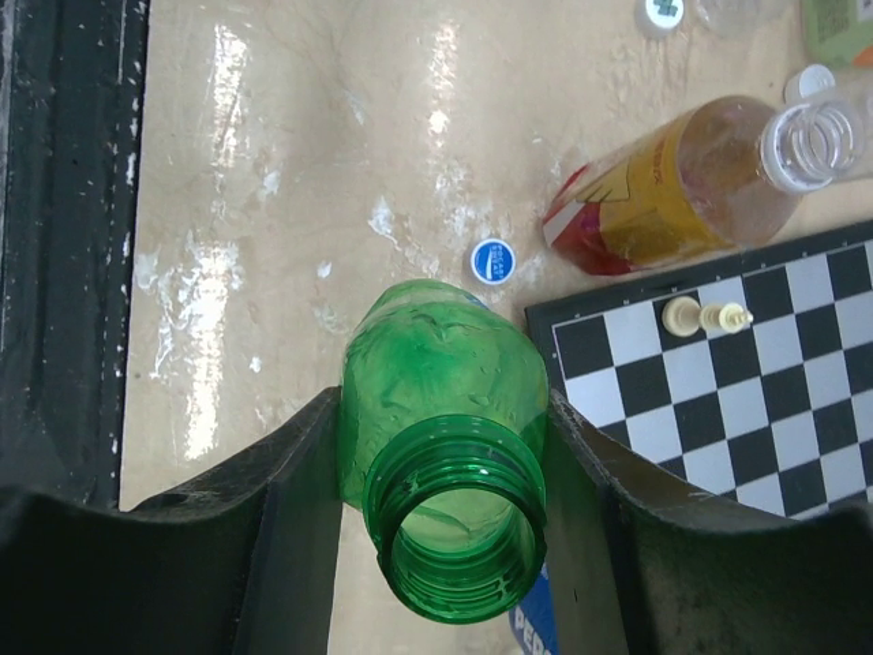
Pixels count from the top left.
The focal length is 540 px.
Query: The blue cap at x=493, y=259 stays where it is. Does the white cap at x=816, y=78 need to be moved left or right to reach it?
Result: left
Query: Is the blue cap at x=493, y=259 narrow enough to fit between fingers that open to 57 millimetres?
Result: yes
Query: In the image, should the blue cap at x=493, y=259 move up or down to reach the white cap at x=816, y=78?
Result: up
